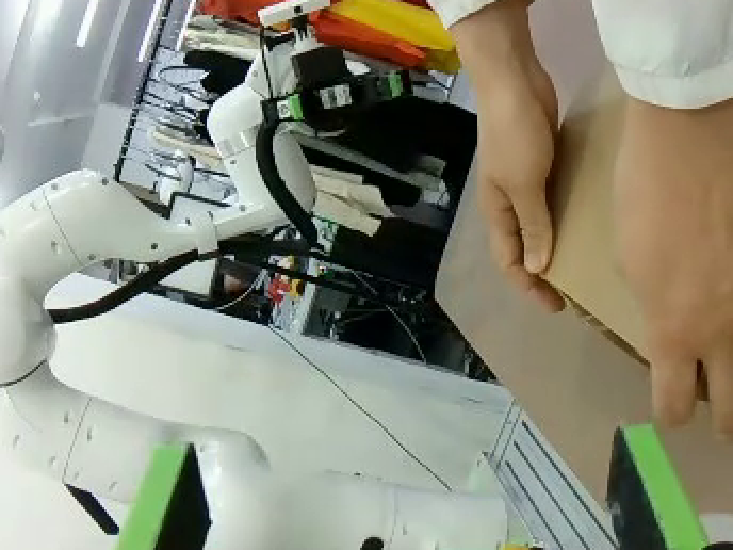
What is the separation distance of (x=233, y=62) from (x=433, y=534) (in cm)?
140.9

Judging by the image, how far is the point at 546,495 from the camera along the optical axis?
2.871 ft

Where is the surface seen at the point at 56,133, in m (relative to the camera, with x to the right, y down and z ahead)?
(-2.231, -0.989, 5.182)

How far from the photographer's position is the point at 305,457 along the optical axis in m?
1.933

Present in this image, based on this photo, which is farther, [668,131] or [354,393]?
[354,393]

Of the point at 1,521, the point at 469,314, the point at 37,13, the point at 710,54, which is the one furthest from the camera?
the point at 37,13

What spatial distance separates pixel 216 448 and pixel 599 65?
0.611 meters

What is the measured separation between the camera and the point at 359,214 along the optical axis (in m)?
2.072

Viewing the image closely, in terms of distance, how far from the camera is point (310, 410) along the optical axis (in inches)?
77.23

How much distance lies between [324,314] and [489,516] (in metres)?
2.672

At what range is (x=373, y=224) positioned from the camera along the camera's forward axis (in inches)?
82.56

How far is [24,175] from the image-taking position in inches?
189.51

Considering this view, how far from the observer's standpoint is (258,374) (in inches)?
76.68

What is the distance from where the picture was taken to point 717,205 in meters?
0.289

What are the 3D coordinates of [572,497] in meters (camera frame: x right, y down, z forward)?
(0.226, 0.249, 0.815)

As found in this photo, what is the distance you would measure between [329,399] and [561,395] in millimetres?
1401

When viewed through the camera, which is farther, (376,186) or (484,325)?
(376,186)

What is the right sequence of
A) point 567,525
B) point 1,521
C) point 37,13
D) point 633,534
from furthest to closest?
point 37,13 > point 1,521 > point 567,525 > point 633,534

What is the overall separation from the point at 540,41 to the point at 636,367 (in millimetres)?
498

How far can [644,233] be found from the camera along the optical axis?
0.990ft

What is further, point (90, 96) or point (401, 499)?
point (90, 96)

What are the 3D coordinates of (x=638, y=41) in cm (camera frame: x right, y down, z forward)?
(10.4, -8.8, 27.3)

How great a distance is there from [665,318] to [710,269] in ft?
0.094
